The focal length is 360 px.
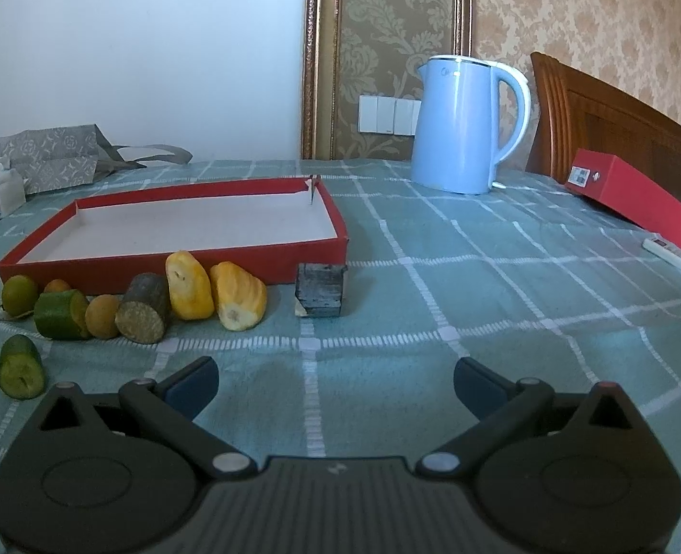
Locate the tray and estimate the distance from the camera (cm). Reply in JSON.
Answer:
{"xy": [202, 222], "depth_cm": 36.4}

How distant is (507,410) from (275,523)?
0.183ft

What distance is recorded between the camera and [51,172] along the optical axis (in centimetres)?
49.8

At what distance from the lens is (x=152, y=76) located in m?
0.708

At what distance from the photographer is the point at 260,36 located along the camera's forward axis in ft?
2.346

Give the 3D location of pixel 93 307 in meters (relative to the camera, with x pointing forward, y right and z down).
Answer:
(0.187, -0.156, 0.020)

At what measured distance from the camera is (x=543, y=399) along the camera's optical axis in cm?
7.4

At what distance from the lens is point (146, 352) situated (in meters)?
0.190

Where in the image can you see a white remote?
(673, 254)

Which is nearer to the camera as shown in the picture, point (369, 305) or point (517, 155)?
point (369, 305)

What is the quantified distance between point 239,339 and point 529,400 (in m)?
0.173

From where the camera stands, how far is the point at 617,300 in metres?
0.268

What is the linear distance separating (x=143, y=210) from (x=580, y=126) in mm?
1075

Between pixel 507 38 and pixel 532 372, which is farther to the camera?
pixel 507 38

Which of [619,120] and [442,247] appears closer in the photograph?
[442,247]

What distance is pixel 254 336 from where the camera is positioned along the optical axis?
0.212 meters

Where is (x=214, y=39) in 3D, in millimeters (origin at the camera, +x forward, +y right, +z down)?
(699, -308, -584)

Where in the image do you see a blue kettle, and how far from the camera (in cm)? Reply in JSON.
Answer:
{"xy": [467, 124], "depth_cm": 51.4}

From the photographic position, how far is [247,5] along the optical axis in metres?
0.670

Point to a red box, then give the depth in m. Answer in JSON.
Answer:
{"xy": [634, 199], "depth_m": 0.492}

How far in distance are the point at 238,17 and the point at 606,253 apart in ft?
2.971
